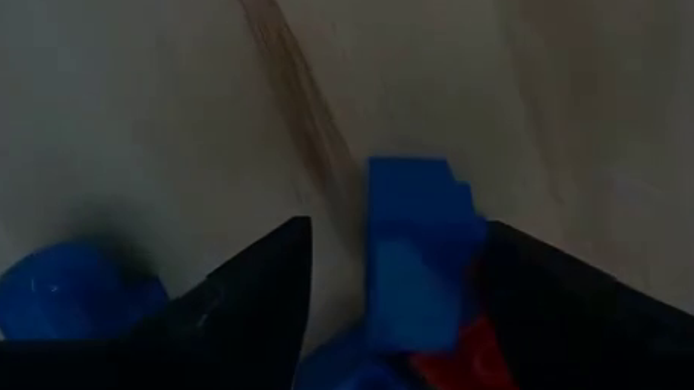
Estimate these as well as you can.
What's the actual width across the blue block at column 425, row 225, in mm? 22 millimetres.
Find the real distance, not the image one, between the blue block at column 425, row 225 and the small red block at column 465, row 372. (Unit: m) 0.044 metres.
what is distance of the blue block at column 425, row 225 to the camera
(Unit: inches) 4.0 inches.
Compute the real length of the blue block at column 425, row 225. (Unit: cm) 4.2 centimetres.
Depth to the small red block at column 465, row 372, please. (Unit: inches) 4.7 inches.
